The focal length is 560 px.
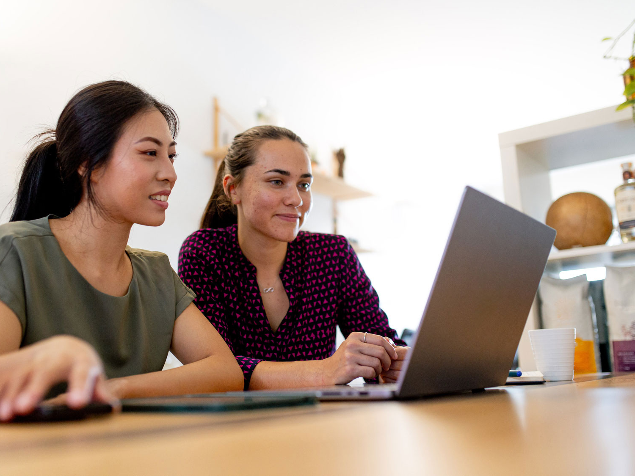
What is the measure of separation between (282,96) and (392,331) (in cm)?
298

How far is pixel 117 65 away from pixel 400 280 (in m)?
4.34

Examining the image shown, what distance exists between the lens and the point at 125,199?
1065 mm

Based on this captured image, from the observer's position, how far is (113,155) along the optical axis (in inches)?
42.1

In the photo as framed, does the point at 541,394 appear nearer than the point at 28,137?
Yes

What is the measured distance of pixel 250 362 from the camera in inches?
46.1

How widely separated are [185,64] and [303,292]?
2.14 m

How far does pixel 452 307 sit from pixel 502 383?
0.32 metres

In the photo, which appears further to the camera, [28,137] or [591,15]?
[591,15]

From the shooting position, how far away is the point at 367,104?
515cm

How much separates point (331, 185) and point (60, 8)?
2168 millimetres

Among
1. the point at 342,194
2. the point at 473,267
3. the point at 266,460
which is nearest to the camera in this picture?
the point at 266,460

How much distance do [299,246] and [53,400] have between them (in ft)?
3.93

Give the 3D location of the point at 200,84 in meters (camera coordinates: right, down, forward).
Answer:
(-0.70, -0.91, 3.31)

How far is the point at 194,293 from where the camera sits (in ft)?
4.15

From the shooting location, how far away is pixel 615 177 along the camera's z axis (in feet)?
21.5

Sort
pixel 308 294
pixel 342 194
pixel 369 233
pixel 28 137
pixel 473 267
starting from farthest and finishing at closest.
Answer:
pixel 369 233, pixel 342 194, pixel 28 137, pixel 308 294, pixel 473 267

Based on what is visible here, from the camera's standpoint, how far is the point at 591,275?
2.19 meters

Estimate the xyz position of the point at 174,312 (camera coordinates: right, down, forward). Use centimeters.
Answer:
(-29, 15, 112)

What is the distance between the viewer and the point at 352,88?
4858 mm

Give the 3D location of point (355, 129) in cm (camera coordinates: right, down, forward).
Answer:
(36, -101, 522)

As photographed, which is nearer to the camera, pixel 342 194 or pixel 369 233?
pixel 342 194

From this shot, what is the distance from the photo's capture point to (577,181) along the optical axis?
6.80 metres
